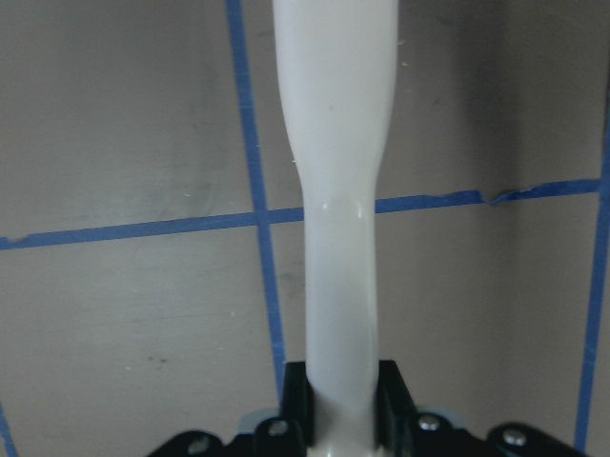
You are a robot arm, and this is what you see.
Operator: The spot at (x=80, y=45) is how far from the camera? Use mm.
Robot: 283mm
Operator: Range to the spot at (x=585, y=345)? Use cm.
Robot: 33.4cm
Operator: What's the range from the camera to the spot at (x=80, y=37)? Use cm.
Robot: 28.2cm
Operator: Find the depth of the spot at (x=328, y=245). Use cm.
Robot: 14.1cm
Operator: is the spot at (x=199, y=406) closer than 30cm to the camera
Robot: no
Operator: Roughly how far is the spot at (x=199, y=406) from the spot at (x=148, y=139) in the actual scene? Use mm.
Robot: 216mm
